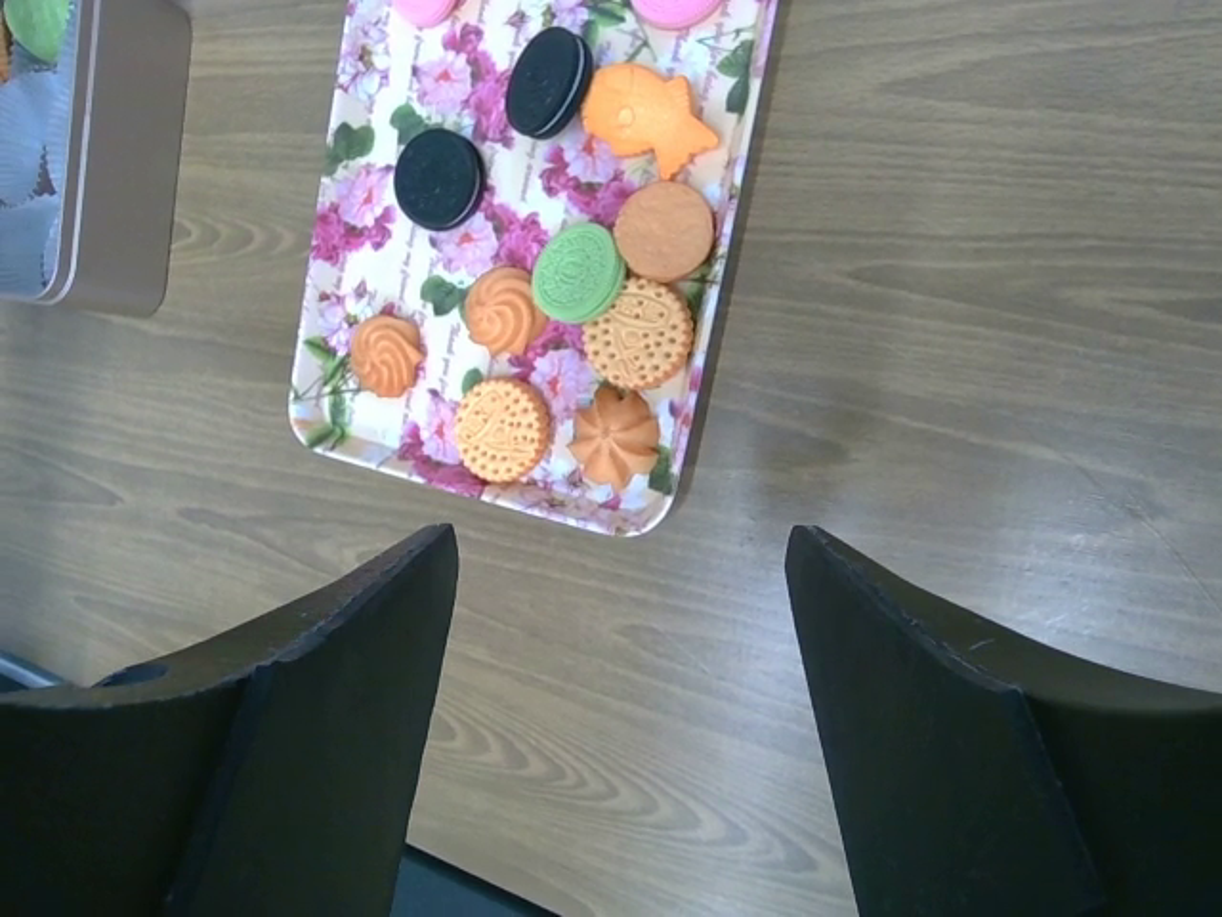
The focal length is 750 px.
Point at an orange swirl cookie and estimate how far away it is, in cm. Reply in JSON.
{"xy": [503, 314], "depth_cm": 33.5}
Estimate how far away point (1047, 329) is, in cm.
27.3
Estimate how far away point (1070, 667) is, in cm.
7.8
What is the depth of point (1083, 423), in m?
0.270
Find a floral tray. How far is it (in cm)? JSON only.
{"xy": [405, 81], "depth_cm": 36.8}
